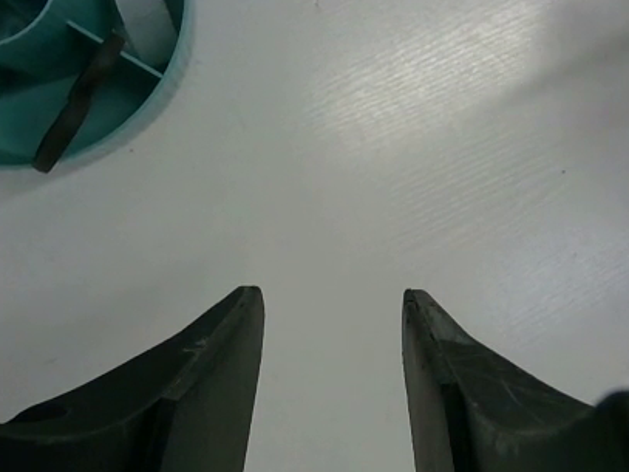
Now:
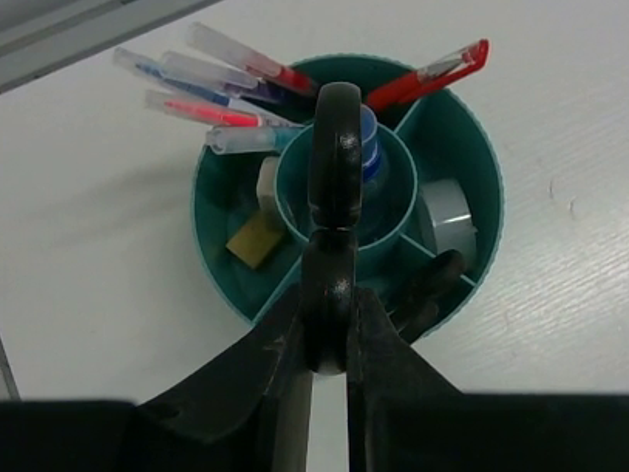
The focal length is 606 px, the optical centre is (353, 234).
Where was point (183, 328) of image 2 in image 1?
out of view
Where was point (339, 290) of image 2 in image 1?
moved
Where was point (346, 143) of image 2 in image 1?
moved
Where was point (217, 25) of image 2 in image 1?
out of view
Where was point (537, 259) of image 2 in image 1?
[276, 59]
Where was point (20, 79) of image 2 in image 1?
out of view
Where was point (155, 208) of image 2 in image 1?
out of view
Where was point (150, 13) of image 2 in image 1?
out of view
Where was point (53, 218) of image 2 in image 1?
out of view
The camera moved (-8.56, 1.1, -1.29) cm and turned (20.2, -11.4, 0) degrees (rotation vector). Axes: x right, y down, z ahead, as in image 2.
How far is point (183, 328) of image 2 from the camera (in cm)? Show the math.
Match in image 1: out of view, so can't triangulate
Depth by eye ~ 36.7 cm
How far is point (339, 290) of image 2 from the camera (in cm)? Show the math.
Match in image 1: it moved, so can't triangulate
Depth by eye ~ 12.1 cm
